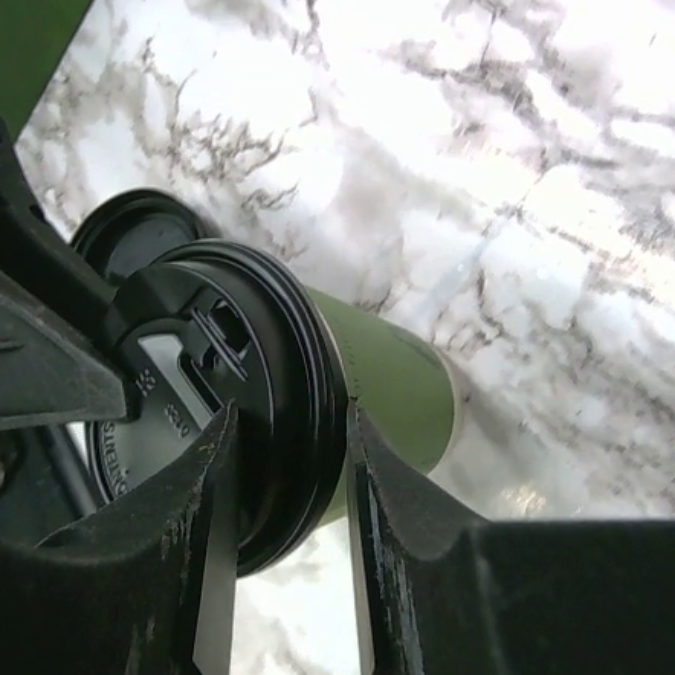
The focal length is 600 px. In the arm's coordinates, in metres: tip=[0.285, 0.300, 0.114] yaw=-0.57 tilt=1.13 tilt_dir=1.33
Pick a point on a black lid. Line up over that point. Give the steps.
Black lid: at (139, 223)
Spot straight below the gripper: (297, 424)
Error right in the image: about -0.169 m
Error up in the image: about 0.113 m
Image right, in the arm's axes = (cos(yaw), sin(yaw)) = (cos(-0.57), sin(-0.57)) = (0.842, -0.540)
Image up, in the arm's axes = (-sin(yaw), cos(yaw)) = (0.540, 0.842)
Move = error right * image right + error up * image up = -0.169 * (0.842, -0.540) + 0.113 * (0.540, 0.842) = (-0.081, 0.186) m
Target = tip + move = (0.285, 0.300) + (-0.081, 0.186) = (0.204, 0.486) m
Distance to move = sqrt((-0.081)^2 + 0.186^2) = 0.203 m
Lined up to begin with (within 0.02 m)? 0.203 >= 0.02, so no
